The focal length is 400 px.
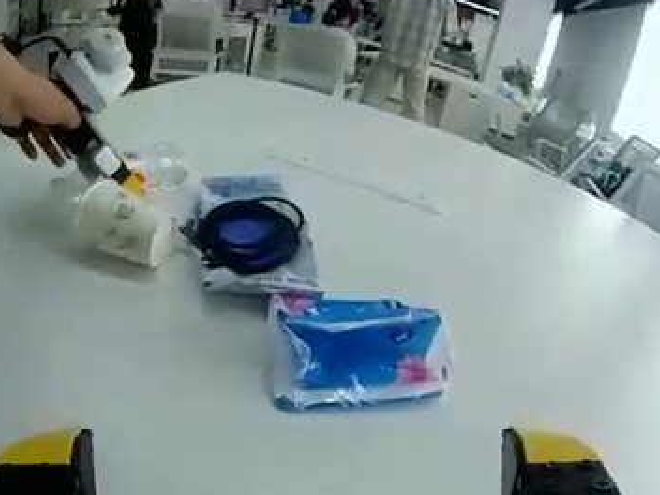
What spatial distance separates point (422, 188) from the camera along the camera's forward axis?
0.649m

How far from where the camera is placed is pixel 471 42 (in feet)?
16.720

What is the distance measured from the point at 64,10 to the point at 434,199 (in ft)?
20.729

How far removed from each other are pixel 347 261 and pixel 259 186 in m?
0.146

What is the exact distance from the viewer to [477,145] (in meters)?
1.060

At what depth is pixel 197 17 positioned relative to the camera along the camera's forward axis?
2.513m

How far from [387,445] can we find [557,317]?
30.2 centimetres

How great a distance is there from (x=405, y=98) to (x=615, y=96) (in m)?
2.975

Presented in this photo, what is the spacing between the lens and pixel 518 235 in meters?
0.589

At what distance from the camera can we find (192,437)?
0.216 metres

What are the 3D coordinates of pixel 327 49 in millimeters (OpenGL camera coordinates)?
(3, 1273, -2317)

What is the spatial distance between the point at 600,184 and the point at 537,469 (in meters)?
2.436

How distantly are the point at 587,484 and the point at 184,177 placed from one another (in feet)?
1.651

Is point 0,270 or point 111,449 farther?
point 0,270

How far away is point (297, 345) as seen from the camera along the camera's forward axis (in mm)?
263

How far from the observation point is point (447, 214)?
1.914 feet

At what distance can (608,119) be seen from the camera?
3.618 m

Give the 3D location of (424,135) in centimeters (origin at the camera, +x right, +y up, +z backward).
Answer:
(24.6, 28.7, -97.2)

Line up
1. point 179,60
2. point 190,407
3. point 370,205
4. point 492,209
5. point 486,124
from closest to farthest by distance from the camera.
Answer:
point 190,407 → point 370,205 → point 492,209 → point 179,60 → point 486,124

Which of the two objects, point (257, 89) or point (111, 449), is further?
point (257, 89)

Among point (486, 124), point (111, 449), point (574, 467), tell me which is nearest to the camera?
point (574, 467)

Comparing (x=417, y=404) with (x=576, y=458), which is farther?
(x=417, y=404)

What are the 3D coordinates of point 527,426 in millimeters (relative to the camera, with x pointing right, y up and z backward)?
(169, -146, -277)
